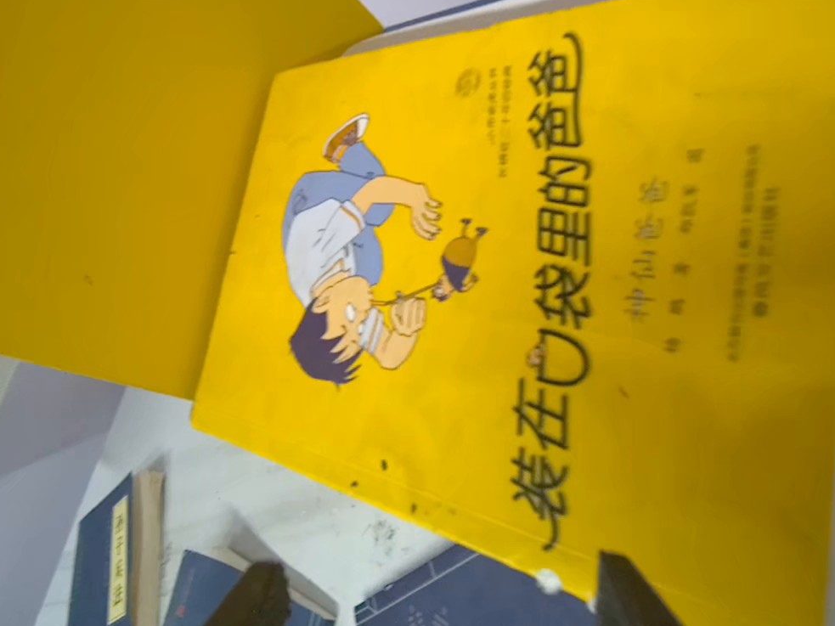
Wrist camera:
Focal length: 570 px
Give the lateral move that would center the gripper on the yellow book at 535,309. Right: 2.9 centimetres.
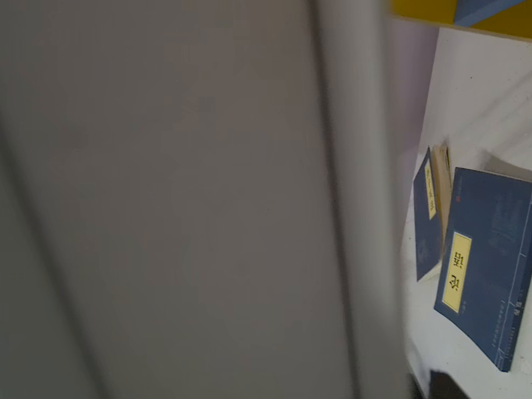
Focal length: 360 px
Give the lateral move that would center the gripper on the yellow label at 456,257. Right: 19.1 centimetres.
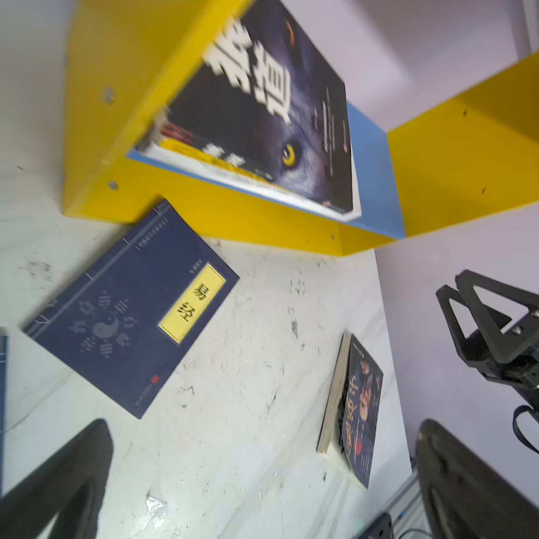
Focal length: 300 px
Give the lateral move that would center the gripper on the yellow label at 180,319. Left: 9.5 centimetres.
